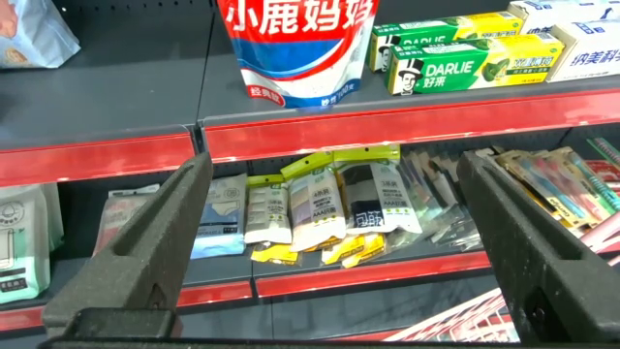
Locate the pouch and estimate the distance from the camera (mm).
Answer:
[295,48], 282 mm

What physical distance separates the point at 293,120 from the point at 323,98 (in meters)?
0.037

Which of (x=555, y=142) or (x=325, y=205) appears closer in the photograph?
(x=325, y=205)

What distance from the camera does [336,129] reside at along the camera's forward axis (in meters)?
0.334

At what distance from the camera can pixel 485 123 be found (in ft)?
1.199

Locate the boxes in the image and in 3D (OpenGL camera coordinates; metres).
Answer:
(455, 58), at (0.154, 0.122, -0.332)

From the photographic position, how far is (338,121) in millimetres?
332

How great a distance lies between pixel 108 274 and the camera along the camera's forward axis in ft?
0.243

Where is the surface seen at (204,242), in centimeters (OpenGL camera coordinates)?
(-21.2, -13.8, -66.6)

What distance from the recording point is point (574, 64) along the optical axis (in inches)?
14.22

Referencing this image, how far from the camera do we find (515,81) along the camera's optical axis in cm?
37.2

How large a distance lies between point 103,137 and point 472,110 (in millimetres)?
388

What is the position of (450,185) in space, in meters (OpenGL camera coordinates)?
(0.351, -0.024, -0.787)

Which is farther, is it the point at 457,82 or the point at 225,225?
the point at 225,225

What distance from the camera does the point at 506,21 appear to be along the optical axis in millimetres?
383

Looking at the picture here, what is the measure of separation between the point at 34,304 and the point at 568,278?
831 millimetres

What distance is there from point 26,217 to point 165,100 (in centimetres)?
51.3

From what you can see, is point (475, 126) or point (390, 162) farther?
point (390, 162)

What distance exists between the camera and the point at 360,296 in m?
0.895
